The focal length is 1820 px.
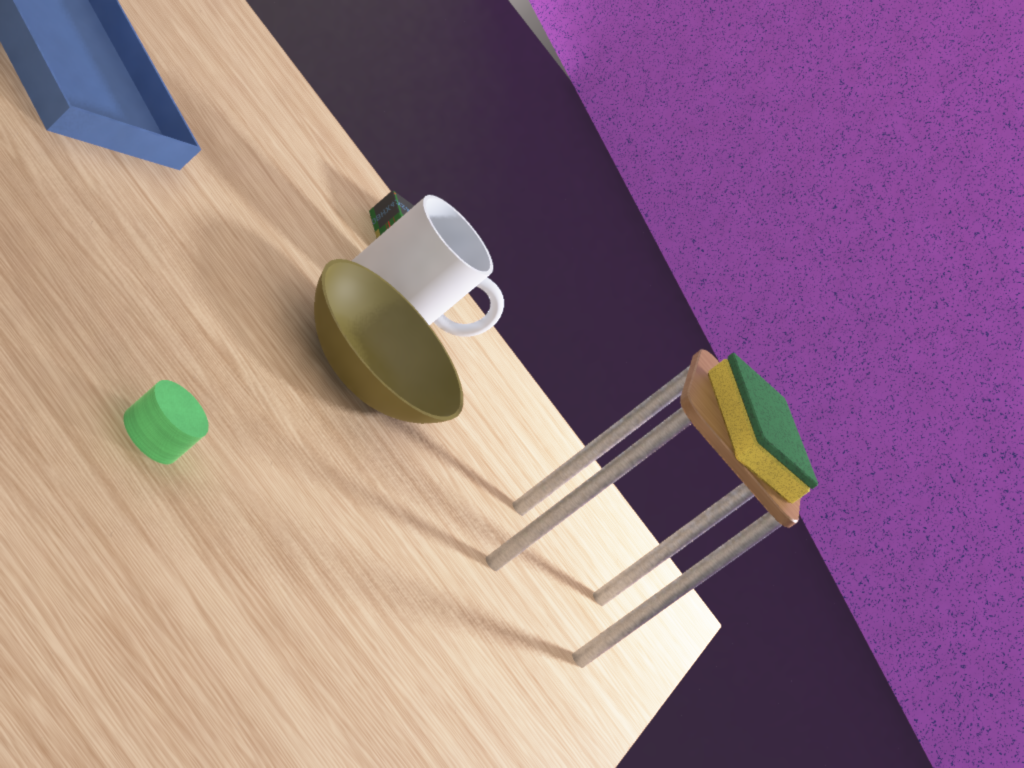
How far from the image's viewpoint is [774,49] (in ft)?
17.720

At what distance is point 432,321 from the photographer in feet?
4.547

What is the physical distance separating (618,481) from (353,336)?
264.2 centimetres

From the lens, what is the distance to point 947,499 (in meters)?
4.571

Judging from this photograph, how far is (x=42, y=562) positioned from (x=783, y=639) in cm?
337.4

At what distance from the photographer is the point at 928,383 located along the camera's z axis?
15.464 feet

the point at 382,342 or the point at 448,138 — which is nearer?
the point at 382,342

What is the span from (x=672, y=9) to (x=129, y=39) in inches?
180.49

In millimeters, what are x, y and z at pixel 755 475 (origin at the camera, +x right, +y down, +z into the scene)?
(160, 60, 1191)

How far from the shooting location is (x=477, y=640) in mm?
1166

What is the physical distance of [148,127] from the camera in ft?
4.118

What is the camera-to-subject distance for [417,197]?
4.043 metres

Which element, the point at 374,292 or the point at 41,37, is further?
the point at 374,292

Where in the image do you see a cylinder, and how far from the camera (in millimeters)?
(166,422), 989 millimeters

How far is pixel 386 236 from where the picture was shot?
1365mm

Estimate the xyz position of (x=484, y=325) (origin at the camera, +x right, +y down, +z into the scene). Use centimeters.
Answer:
(-2.1, -4.5, 140.5)

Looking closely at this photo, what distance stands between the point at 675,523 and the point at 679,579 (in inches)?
110.72

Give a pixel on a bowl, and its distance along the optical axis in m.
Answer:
(384, 346), 1.319 m

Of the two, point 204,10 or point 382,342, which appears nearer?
point 382,342
